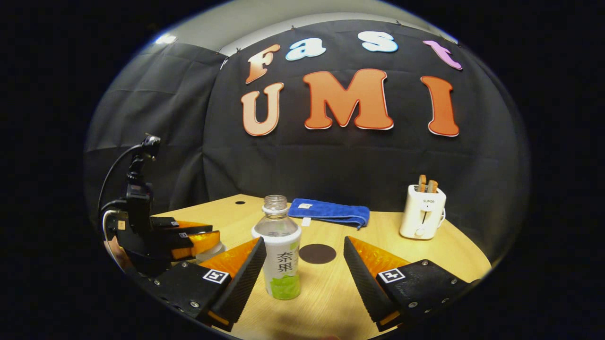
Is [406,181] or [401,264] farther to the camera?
[406,181]

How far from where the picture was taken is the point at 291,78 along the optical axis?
1.884ft

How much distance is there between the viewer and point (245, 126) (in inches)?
28.34

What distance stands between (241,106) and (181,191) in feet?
2.45

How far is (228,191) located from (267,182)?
0.30m

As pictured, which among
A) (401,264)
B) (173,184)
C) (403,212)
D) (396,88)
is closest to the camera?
(401,264)

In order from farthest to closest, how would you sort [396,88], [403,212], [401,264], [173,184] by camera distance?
1. [173,184]
2. [403,212]
3. [396,88]
4. [401,264]

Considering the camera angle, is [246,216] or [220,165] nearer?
[246,216]

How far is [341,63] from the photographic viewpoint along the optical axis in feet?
1.53

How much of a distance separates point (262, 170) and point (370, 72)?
0.70 m

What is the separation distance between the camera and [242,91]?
27.87 inches

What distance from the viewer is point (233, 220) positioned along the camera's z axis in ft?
1.52

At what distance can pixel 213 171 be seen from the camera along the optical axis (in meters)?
0.81

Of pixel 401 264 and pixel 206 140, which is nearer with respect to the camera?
pixel 401 264

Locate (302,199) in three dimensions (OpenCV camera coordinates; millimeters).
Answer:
(-7, 127, 670)

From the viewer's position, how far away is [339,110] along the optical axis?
51.4 cm

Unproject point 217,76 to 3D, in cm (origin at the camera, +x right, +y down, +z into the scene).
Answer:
(-68.9, -88.1, 81.5)

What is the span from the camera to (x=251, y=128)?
70.4cm

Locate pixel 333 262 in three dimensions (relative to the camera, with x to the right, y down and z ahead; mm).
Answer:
(63, 215, 268)

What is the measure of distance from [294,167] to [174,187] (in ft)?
2.84

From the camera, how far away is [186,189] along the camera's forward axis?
2.634ft

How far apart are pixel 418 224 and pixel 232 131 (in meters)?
0.94

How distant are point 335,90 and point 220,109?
73.3 cm
